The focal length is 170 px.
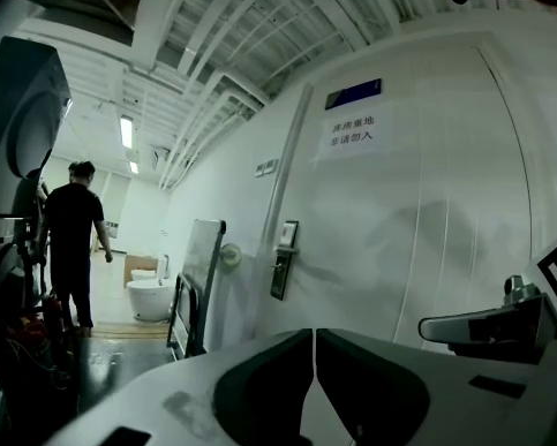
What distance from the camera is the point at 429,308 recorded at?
293 mm

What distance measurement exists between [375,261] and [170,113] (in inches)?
121.32

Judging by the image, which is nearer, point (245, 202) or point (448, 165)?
point (448, 165)

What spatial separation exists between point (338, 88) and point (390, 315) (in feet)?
3.40

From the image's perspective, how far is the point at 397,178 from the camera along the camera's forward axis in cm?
45.0

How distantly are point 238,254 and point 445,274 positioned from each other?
37.40 inches

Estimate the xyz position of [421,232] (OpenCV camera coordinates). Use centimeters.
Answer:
(37.0, 1.5, 36.3)

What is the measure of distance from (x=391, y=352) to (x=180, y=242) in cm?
291.9

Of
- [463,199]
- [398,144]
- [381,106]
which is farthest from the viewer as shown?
[381,106]

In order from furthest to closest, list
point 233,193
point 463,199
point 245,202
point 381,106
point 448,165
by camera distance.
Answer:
point 233,193 → point 245,202 → point 381,106 → point 448,165 → point 463,199

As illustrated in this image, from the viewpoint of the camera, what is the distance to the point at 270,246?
31.63 inches

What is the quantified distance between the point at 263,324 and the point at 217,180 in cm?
150.8

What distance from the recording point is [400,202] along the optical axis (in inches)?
16.74

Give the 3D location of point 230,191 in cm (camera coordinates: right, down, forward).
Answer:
(-39.2, -25.3, 141.9)

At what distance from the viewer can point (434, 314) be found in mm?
281

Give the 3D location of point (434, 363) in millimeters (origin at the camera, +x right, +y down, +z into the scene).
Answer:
(57, 52, 36)

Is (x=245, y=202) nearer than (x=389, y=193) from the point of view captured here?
No

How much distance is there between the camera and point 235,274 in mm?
1024

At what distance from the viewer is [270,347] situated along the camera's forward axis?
0.08 metres

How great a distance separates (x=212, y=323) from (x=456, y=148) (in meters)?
1.60

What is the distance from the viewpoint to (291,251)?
2.209ft

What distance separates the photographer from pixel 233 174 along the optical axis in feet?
4.84

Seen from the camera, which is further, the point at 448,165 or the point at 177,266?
the point at 177,266
